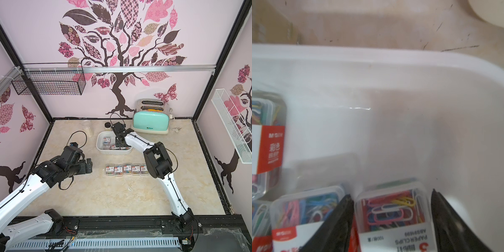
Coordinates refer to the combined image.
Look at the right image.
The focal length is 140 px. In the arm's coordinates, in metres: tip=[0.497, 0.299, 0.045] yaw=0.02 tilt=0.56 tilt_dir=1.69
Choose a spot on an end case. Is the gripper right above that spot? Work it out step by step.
End case: pixel (391, 212)
Going straight down, the gripper lands at: (394, 199)
Gap right in the picture ≈ -0.002 m
Gap up in the picture ≈ -0.008 m
Picture right, in the arm's axes = (cos(yaw), sin(yaw)) = (cos(0.02), sin(0.02)) = (1.000, 0.020)
Picture up, in the arm's axes = (-sin(yaw), cos(yaw)) = (-0.020, 1.000)
Move = gap right * picture right + gap up * picture up = -0.002 * (1.000, 0.020) + (-0.008) * (-0.020, 1.000) = (-0.002, -0.008) m
Target = tip + move = (0.497, 0.299) + (-0.002, -0.008) = (0.495, 0.291) m
Distance to move = sqrt((-0.002)^2 + (-0.008)^2) = 0.008 m
Lined up (within 0.02 m)? 0.008 < 0.02, so yes
